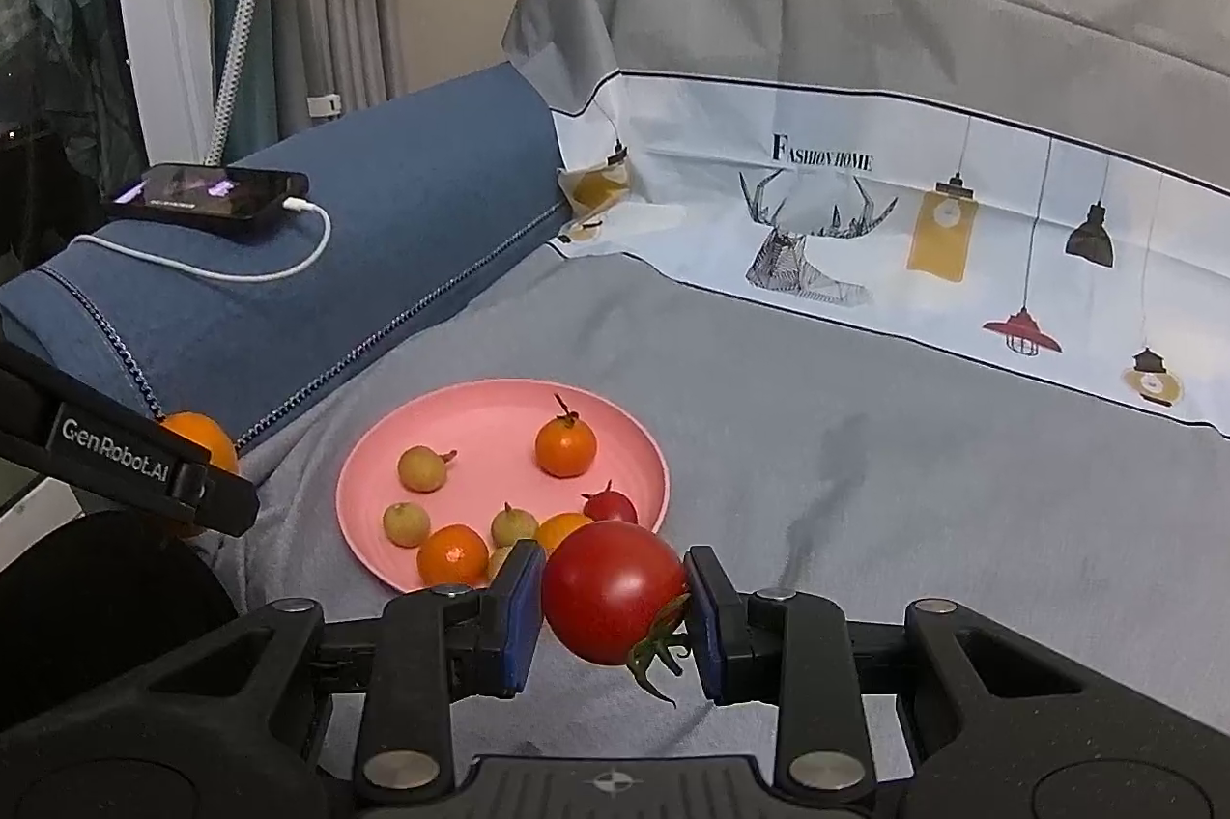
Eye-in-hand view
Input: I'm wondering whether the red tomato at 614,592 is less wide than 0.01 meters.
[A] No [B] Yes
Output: A
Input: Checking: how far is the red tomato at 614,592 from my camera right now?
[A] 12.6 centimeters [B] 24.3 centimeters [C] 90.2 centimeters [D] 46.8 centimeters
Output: A
